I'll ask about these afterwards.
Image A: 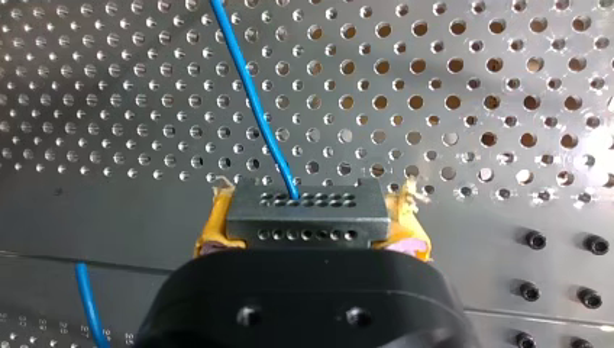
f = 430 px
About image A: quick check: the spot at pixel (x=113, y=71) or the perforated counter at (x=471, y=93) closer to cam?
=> the perforated counter at (x=471, y=93)
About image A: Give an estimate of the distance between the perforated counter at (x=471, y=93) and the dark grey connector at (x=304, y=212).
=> approximately 16.4 centimeters
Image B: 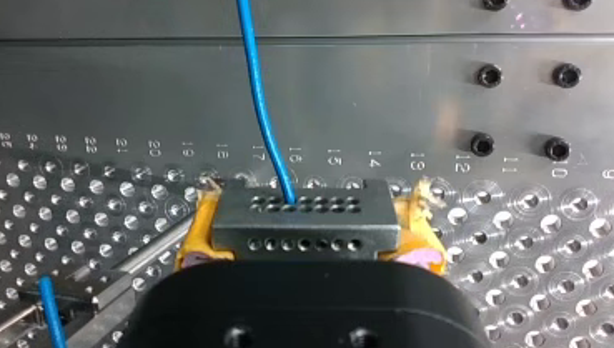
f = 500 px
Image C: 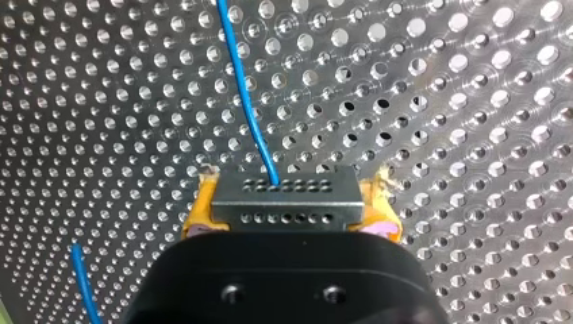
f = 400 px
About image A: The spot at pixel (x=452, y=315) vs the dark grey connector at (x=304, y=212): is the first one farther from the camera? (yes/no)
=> no
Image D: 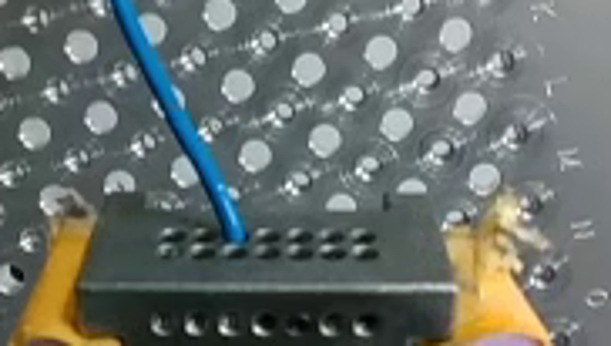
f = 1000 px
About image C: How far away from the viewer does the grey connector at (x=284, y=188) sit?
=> approximately 12.1 centimeters
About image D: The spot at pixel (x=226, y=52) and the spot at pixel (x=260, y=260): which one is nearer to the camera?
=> the spot at pixel (x=260, y=260)
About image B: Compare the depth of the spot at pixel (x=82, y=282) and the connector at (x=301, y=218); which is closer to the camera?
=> the connector at (x=301, y=218)
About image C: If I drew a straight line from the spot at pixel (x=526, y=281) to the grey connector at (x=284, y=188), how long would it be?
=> approximately 20.5 centimeters
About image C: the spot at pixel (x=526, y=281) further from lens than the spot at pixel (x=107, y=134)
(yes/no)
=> no
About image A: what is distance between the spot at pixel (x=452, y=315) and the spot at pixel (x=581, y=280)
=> approximately 20.6 centimeters
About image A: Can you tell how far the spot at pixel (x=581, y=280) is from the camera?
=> approximately 23.8 centimeters
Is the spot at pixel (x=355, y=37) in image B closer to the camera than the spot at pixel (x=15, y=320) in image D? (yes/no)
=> yes
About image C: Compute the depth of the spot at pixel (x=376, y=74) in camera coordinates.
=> approximately 22.6 centimeters
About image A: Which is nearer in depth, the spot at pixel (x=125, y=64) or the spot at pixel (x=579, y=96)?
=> the spot at pixel (x=579, y=96)
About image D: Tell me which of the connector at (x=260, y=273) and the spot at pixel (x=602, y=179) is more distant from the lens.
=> the spot at pixel (x=602, y=179)
